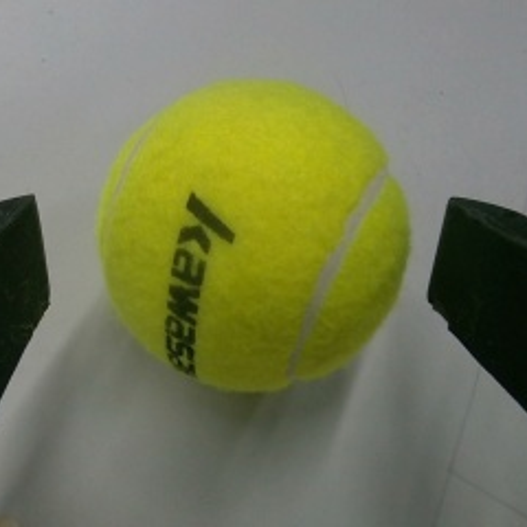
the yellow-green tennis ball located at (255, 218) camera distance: 7.6cm
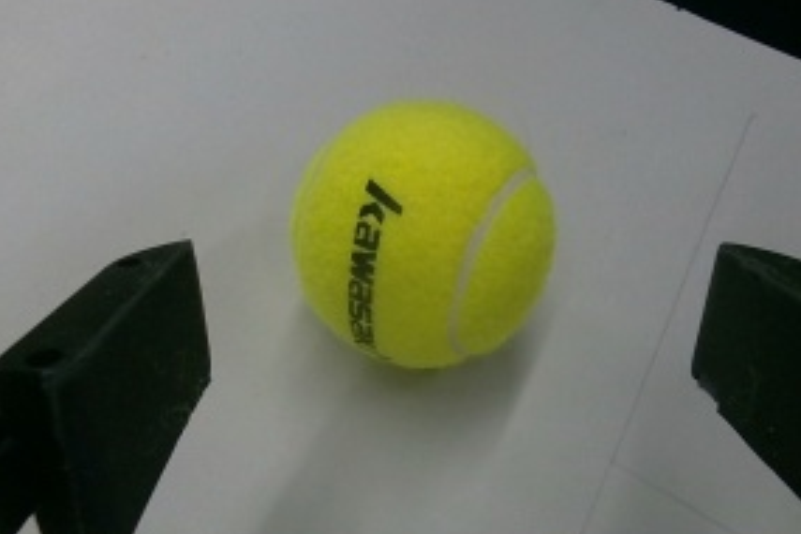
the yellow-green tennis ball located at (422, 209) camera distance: 12.7cm
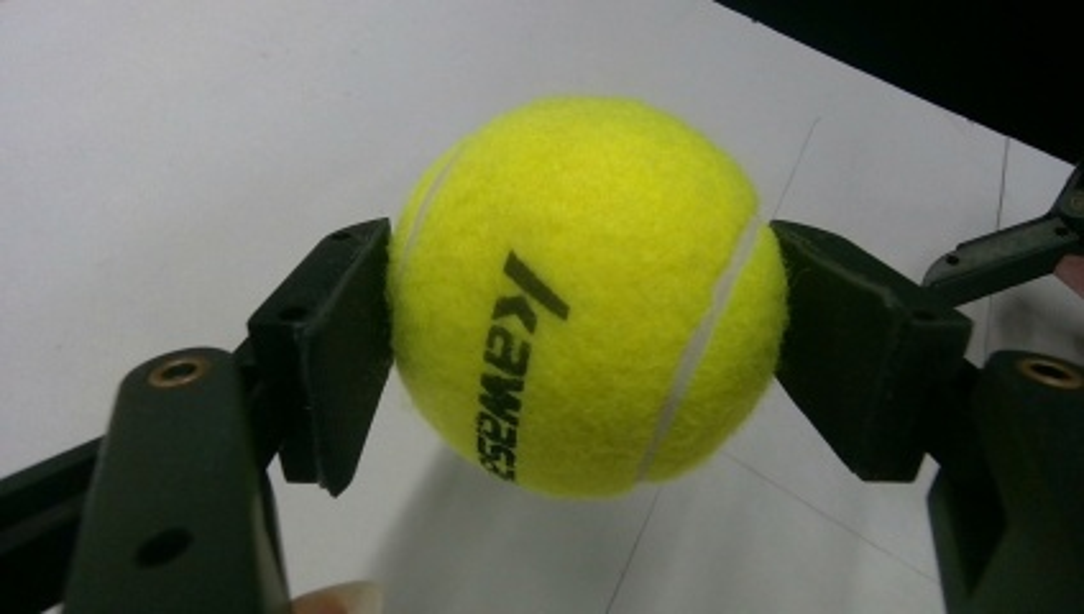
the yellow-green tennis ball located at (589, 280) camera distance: 7.6cm
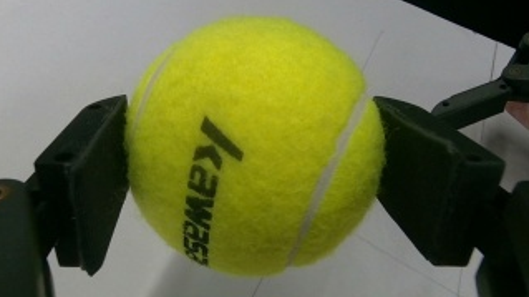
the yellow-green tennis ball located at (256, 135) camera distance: 7.6cm
